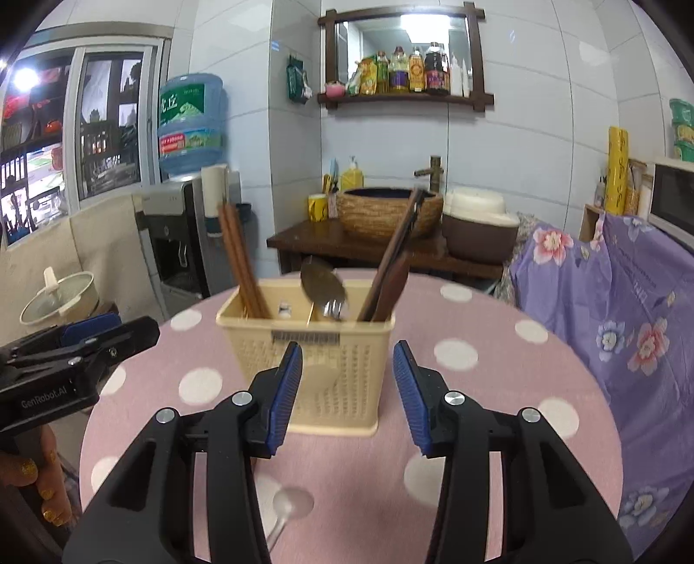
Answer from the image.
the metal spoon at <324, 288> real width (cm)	3
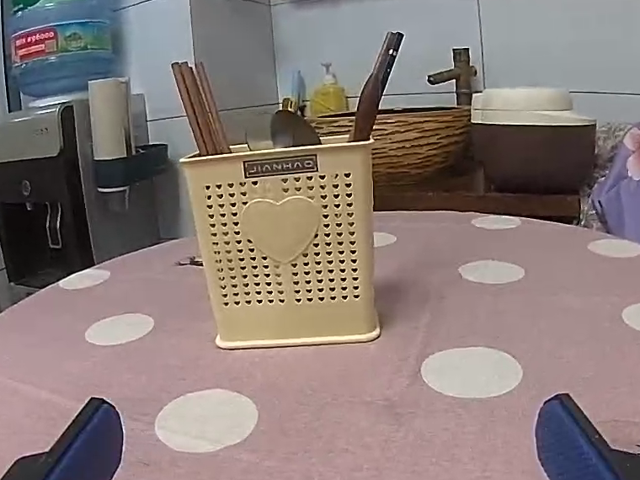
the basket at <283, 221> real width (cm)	13
